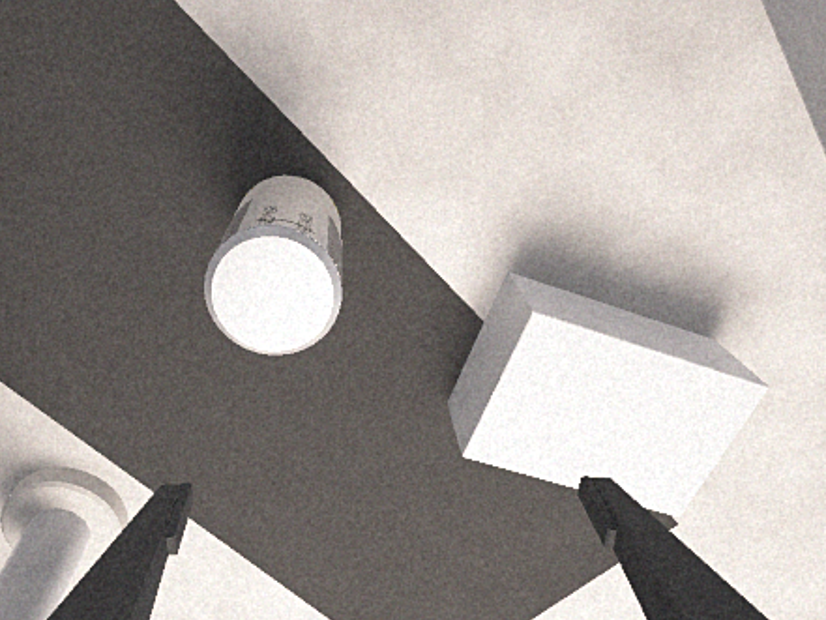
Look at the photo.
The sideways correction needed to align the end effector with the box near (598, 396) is 0.14m to the right.
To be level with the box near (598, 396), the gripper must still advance 0.23m.
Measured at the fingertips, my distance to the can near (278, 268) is 0.18m.
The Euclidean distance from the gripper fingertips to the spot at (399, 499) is 0.38m.
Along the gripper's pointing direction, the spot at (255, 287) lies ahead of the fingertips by 0.17m.
